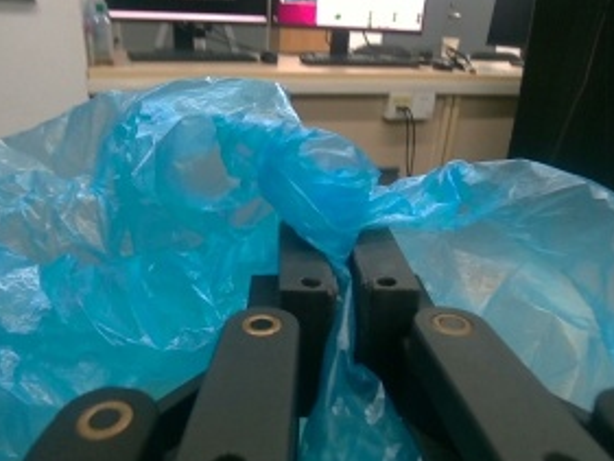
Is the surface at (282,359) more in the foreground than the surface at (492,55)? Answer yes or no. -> Yes.
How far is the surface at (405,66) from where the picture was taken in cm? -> 166
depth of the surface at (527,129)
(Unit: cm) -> 152
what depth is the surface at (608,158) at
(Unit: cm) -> 148
